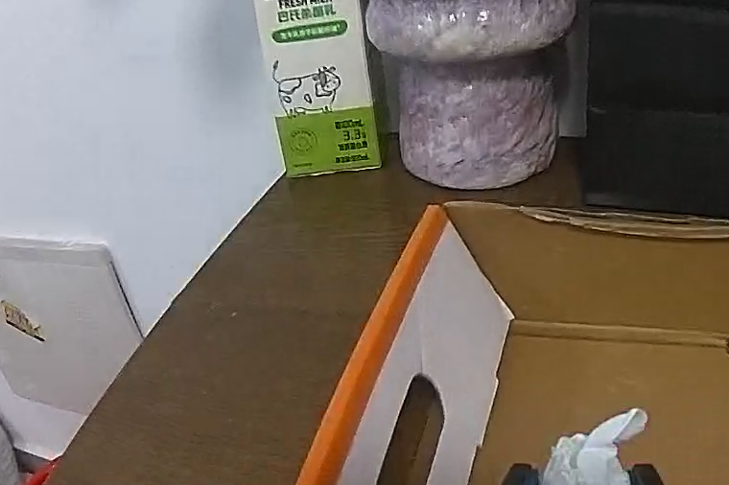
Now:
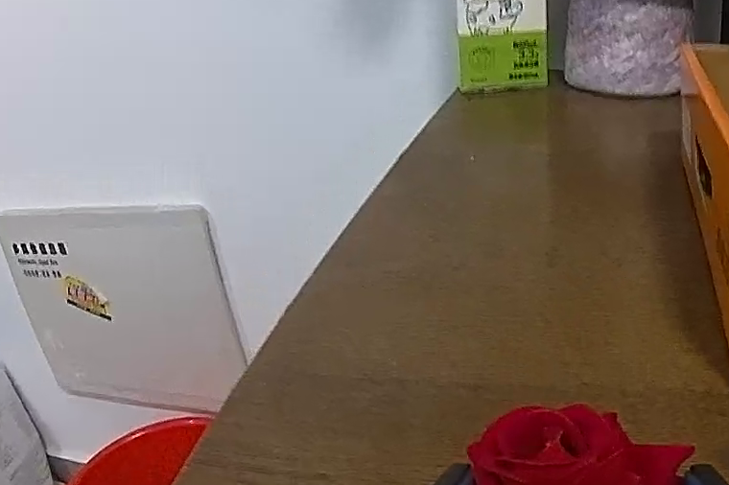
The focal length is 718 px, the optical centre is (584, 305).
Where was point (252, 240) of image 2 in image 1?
[152, 281]
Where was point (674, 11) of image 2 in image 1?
[512, 85]
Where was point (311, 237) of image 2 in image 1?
hidden
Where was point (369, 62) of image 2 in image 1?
[230, 115]
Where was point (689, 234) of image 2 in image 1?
out of view
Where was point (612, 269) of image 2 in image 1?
out of view
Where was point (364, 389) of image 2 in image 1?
out of view
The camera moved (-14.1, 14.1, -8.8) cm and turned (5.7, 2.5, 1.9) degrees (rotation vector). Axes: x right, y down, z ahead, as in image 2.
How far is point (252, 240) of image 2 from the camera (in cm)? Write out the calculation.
Match in image 1: (152, 281)
Lens distortion: too large to triangulate
Depth by eye ~ 80.3 cm
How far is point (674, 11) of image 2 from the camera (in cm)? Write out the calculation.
Match in image 1: (512, 85)
Lens distortion: too large to triangulate
Depth by eye ~ 53.2 cm
